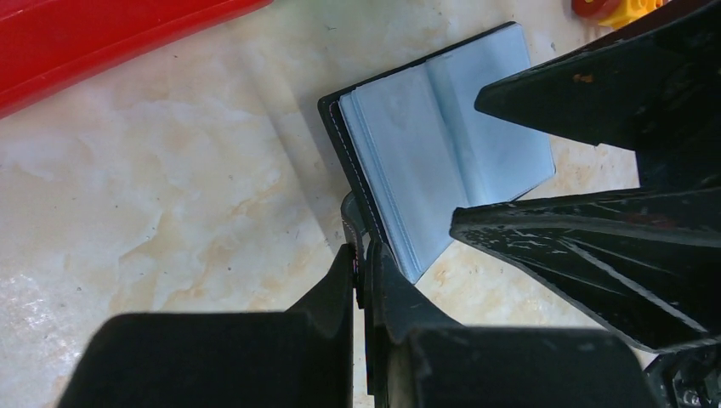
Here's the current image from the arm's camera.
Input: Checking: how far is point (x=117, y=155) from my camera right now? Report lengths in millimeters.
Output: It's roughly 153 mm from the lens.
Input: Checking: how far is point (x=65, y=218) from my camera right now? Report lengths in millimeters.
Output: It's roughly 148 mm from the lens.
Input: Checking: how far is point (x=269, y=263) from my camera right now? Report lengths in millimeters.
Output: It's roughly 184 mm from the lens.
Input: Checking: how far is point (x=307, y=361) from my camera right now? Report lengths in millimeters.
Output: It's roughly 33 mm from the lens.
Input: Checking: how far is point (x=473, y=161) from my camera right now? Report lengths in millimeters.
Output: It's roughly 206 mm from the lens.
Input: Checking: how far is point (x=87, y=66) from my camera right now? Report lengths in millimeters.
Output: It's roughly 122 mm from the lens.
